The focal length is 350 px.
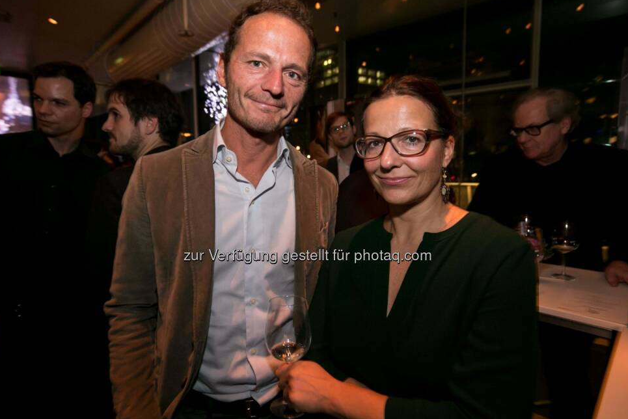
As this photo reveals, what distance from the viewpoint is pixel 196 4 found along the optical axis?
396 centimetres

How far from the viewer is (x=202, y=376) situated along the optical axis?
140cm

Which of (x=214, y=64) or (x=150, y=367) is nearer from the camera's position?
(x=150, y=367)

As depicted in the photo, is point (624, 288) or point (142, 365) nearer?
point (142, 365)

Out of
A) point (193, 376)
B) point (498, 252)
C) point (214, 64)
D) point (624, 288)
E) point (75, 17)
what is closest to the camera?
point (498, 252)

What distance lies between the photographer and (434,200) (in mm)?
1257

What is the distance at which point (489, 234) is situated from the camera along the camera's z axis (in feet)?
3.53

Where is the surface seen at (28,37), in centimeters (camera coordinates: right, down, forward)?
(-466, -281, 572)

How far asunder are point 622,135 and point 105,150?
6632mm

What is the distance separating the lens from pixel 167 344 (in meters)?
1.30

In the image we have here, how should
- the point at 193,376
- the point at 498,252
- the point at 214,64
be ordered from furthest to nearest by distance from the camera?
the point at 214,64, the point at 193,376, the point at 498,252

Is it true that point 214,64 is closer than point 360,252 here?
No

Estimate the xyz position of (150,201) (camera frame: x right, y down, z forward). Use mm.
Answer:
(-604, -30, 1307)

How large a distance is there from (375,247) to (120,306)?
1.00 metres

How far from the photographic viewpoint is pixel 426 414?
967 mm

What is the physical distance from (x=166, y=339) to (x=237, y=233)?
1.51ft

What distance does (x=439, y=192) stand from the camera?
128cm

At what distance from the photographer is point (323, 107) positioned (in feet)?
18.4

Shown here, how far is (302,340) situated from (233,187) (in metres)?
0.66

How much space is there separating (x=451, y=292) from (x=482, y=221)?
26 cm

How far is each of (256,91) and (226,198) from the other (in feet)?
1.44

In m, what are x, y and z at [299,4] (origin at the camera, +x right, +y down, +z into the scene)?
(-0.06, -0.87, 1.49)

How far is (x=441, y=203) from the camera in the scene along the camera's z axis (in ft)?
4.20
